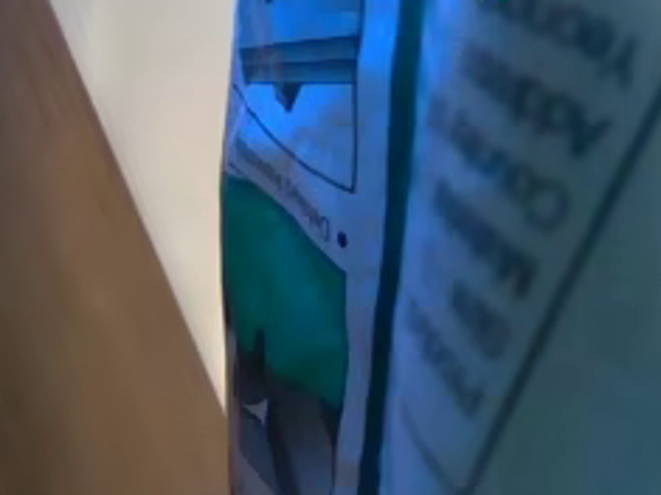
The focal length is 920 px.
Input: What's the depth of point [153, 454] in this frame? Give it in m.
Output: 0.303 m
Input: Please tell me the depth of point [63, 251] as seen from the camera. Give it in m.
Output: 0.256 m
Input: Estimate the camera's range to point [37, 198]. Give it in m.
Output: 0.246 m
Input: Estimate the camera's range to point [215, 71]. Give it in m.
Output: 0.247 m
